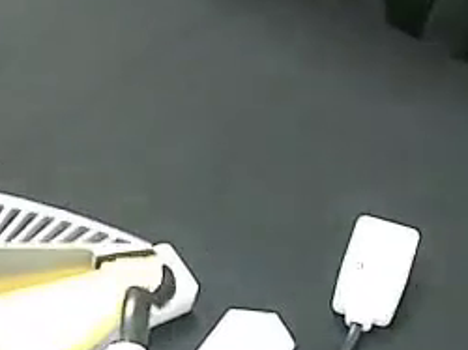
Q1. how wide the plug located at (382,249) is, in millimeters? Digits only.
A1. 29

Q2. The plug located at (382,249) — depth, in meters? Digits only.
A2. 0.388

